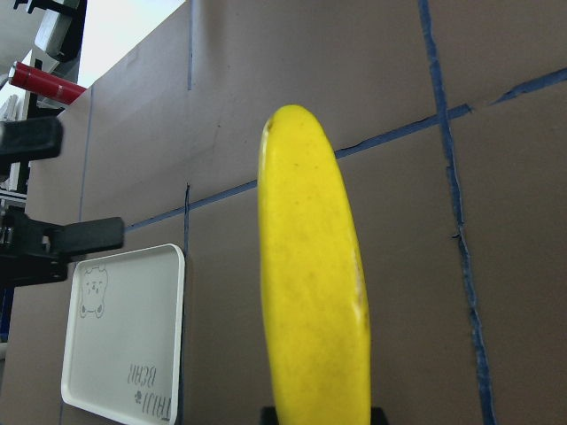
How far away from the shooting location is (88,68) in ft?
4.23

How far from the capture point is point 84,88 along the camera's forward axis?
118.8 centimetres

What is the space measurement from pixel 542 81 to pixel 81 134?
0.97 meters

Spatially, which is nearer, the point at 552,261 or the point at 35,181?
the point at 552,261

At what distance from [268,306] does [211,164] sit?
507 millimetres

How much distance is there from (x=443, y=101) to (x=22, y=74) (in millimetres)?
1116

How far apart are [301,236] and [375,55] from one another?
0.37m

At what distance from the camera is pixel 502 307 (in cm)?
31.9

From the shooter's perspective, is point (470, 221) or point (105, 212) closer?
point (470, 221)

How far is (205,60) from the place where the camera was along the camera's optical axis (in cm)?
67.5

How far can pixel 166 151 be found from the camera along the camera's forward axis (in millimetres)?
708

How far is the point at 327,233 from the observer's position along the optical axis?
0.435 feet

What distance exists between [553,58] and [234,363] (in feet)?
1.49

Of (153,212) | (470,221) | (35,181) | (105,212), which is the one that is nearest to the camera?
(470,221)

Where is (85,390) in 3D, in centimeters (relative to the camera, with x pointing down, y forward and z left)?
(32.8, 74.5, 36.3)

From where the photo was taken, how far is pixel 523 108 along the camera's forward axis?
13.17 inches

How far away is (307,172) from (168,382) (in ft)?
1.77

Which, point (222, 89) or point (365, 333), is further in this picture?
point (222, 89)

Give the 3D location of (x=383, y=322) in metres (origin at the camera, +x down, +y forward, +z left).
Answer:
(0.105, 0.384, -0.092)

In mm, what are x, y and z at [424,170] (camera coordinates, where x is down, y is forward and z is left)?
(-38, 382, -131)

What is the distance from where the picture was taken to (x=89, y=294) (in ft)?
2.65

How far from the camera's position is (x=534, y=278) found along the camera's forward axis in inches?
12.12

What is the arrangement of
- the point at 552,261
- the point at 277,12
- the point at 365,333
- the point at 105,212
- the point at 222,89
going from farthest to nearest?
the point at 105,212 > the point at 222,89 > the point at 277,12 > the point at 552,261 > the point at 365,333
